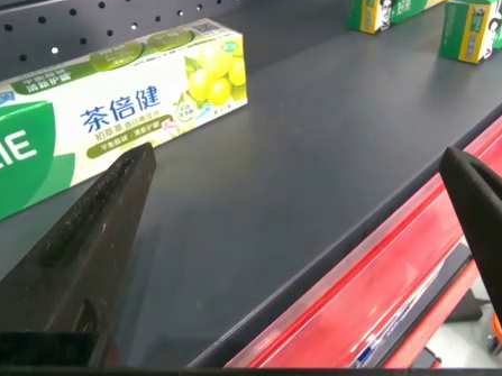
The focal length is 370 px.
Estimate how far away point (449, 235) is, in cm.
21.4
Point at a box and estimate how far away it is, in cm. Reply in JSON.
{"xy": [12, 140], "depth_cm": 17.9}
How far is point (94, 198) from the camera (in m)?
0.098
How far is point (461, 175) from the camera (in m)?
0.112
